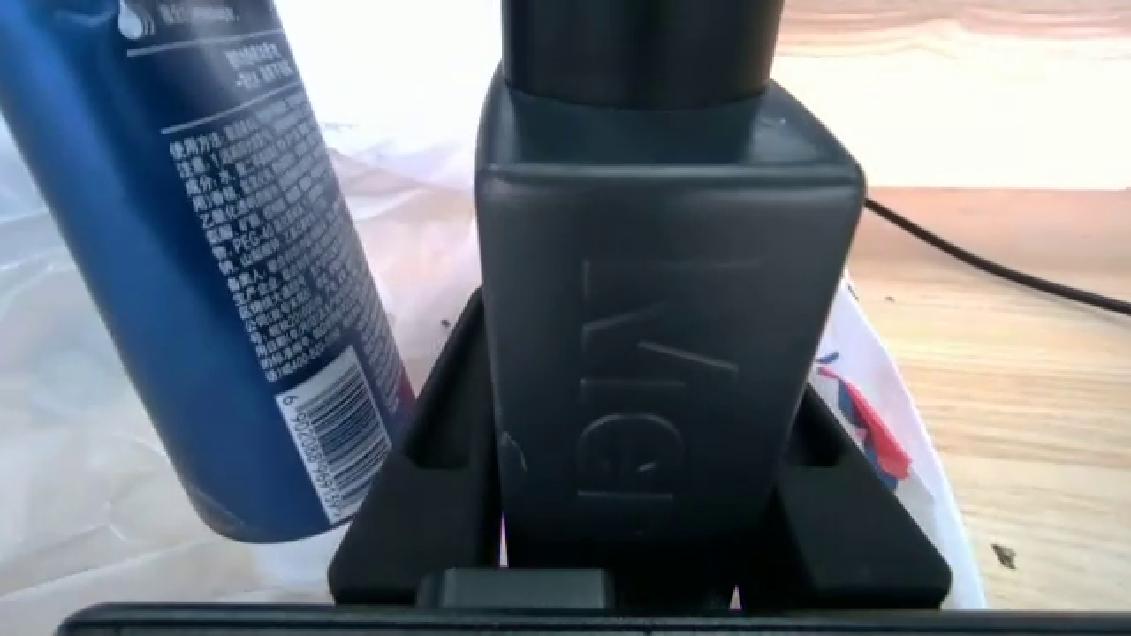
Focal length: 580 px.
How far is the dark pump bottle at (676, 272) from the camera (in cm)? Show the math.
Real size ≈ 3.5 cm
Edge pixels: (485, 272), (840, 272)
Size in the image = 840 - 485 = 355 px
Depth = focal length × real size / size in the image = 580 × 3.5 / 355 = 5.7 cm
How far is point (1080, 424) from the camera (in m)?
0.186
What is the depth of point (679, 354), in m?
0.062
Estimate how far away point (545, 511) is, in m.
0.076
